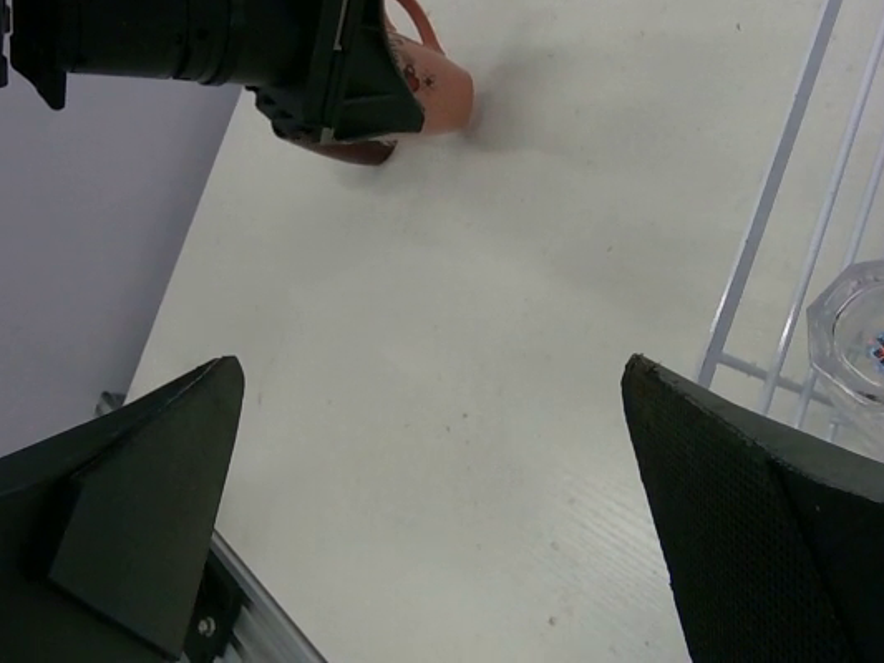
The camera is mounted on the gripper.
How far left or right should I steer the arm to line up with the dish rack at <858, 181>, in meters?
Right by 0.189m.
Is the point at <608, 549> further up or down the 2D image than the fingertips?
Down.
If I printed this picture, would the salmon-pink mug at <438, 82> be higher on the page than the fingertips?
Yes.
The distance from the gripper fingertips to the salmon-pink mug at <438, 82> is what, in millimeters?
Approx. 291mm.
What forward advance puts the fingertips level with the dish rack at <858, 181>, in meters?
Approx. 0.134m.
